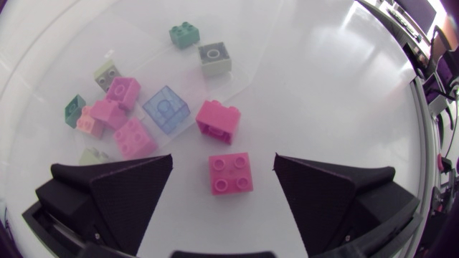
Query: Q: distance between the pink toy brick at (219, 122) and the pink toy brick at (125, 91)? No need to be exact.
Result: ~110 millimeters.
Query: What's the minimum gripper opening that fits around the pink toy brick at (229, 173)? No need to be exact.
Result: ~30 millimeters.
